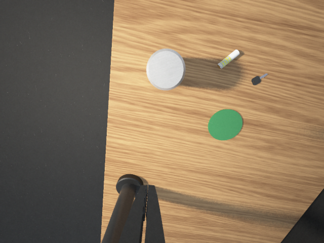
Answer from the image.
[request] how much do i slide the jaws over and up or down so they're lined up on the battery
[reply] Relative to where the gripper currently aims, the battery lies 6.8 in right and 4.8 in up.
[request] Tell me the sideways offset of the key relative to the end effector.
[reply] The TCP must translate sideways to align with the key, by 10.2 in right.
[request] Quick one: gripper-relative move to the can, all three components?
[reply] To land the fingertips on the can, translate the gripper 0.9 in right, 3.9 in up and 5.8 in forward.
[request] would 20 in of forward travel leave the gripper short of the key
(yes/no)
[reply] no
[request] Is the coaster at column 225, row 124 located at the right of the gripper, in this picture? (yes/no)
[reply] yes
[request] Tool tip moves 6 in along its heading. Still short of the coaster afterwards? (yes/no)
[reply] yes
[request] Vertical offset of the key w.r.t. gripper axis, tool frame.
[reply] The up/down offset of the key from the tool axis, in the end effector's frame, is 3.0 in up.
